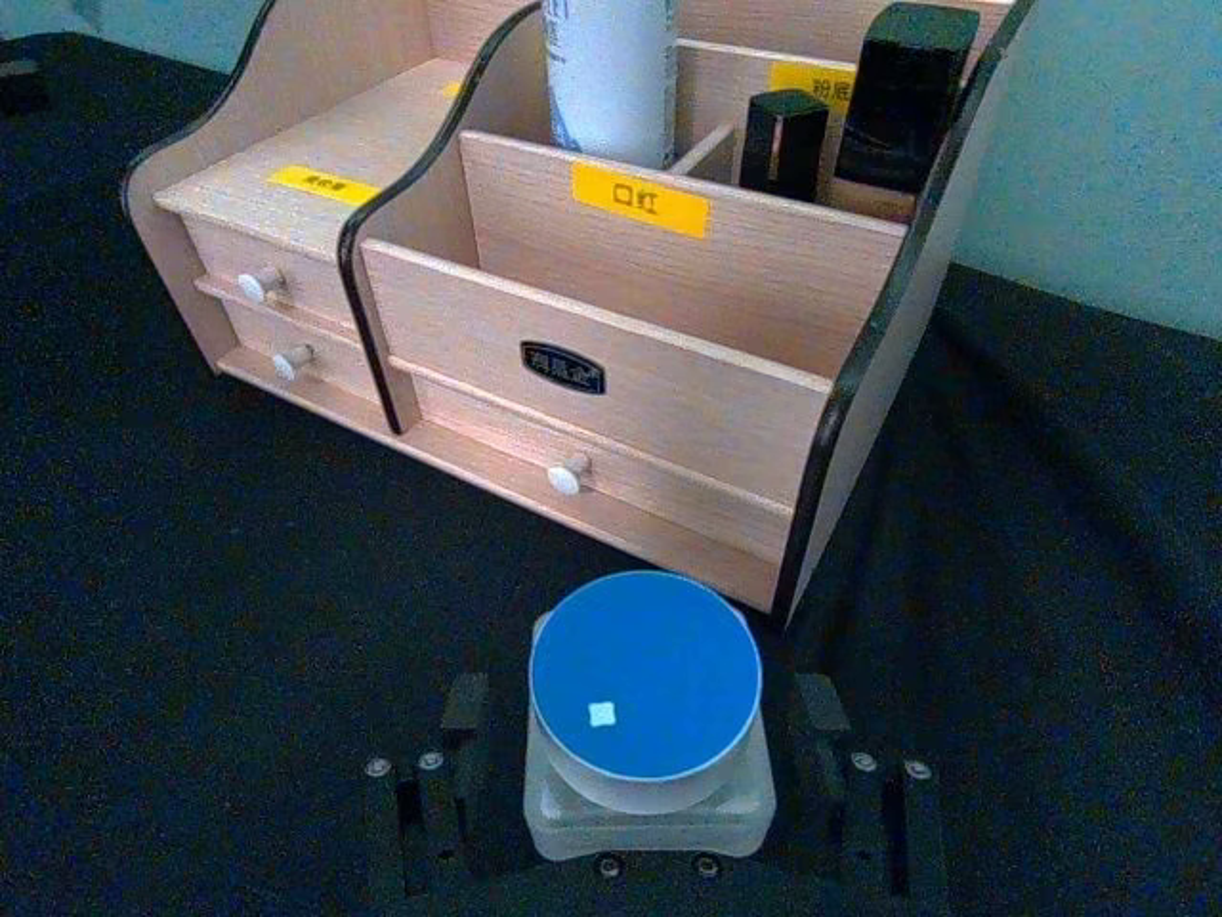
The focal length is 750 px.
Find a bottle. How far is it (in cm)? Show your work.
Position in the image: (613, 56)
Opposite edges: (548, 85), (674, 85)
Span in the image = 674 - 548 = 126 px
Actual span: about 4.2 cm
Distance from the camera = focal length * actual span / span in the image = 750 * 4.2 / 126 = 25.0 cm
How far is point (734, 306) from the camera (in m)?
0.26
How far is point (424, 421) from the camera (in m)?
0.30
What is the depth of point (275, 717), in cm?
22.7
